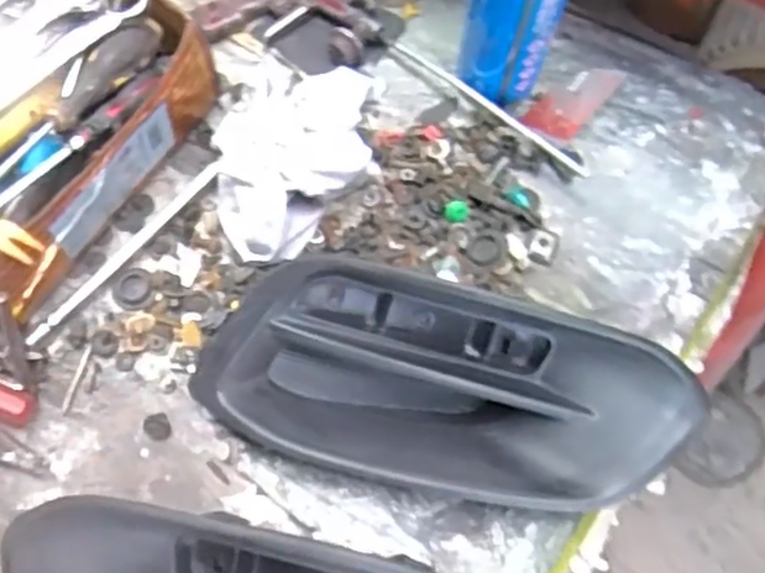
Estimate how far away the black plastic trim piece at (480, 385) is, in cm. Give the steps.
Endpoints: (216, 332), (680, 447)
Actual size: about 30.8 cm
Size in the image = sqrt((680 - 216)^2 + (447 - 332)^2) = 478 px
Focal length: about 790 px
Distance = focal length * actual size / size in the image = 790 * 30.8 / 478 = 50.9 cm
